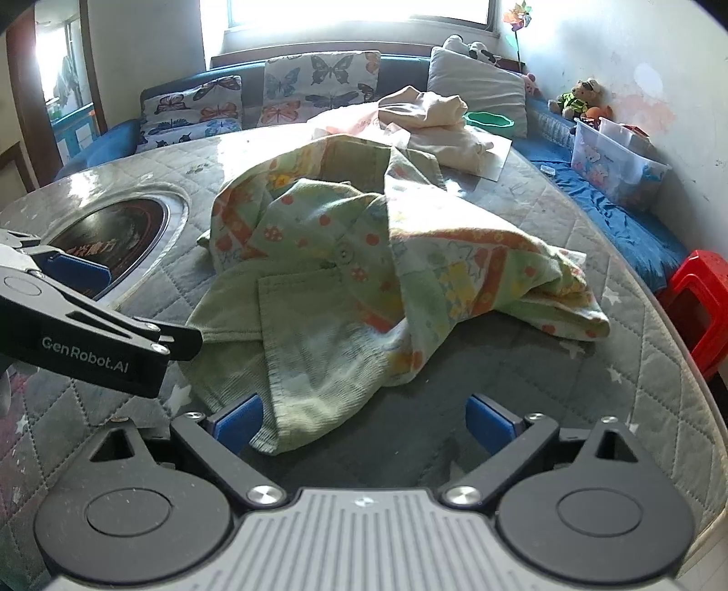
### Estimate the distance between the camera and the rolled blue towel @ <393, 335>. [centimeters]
There isn't a rolled blue towel in this view.

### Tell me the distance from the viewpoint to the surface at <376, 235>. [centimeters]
~23 cm

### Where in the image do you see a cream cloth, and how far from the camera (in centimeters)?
<432, 118>, 43 cm

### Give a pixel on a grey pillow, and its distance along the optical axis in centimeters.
<477, 86>, 148 cm

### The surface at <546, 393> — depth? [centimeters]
~19 cm

